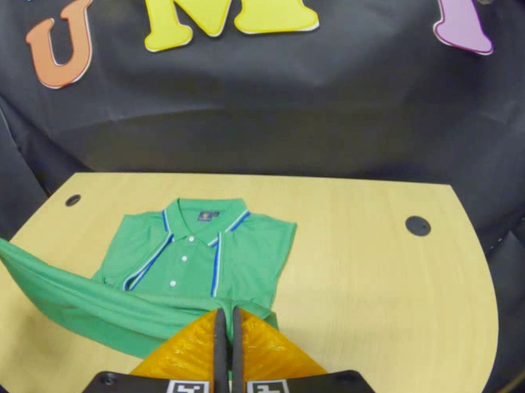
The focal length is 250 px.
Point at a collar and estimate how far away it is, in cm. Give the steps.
Location: (181, 224)
Opposite edges: (163, 221), (241, 222)
Span in pixels = sqrt((241 - 163)**2 + (222 - 221)**2) = 78 px
Real span ~ 15.5 cm
Distance = focal length * real span / span in pixels = 250 * 15.5 / 78 = 49.7 cm
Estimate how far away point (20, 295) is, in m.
0.37
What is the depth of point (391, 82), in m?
0.33
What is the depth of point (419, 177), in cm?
45.8
